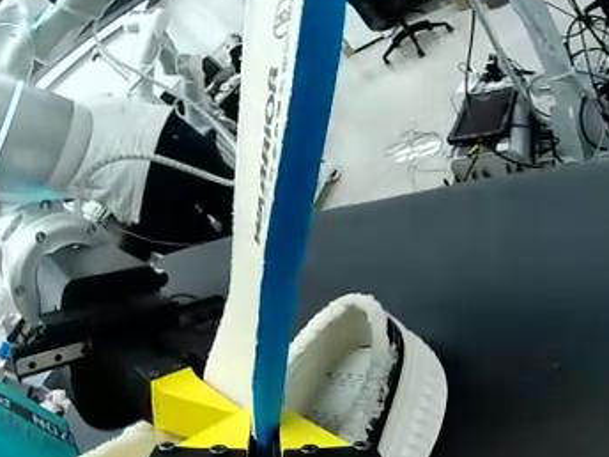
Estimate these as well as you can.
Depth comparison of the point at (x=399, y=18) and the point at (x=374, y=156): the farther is the point at (x=399, y=18).
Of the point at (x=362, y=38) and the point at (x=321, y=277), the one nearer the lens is the point at (x=321, y=277).
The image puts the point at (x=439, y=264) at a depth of 0.2 meters.
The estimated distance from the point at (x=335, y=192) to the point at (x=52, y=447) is 1.9 meters.
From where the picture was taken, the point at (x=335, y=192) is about 2.1 meters away.
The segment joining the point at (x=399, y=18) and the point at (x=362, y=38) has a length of 1.0 meters.
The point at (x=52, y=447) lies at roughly 0.3 meters from the camera.
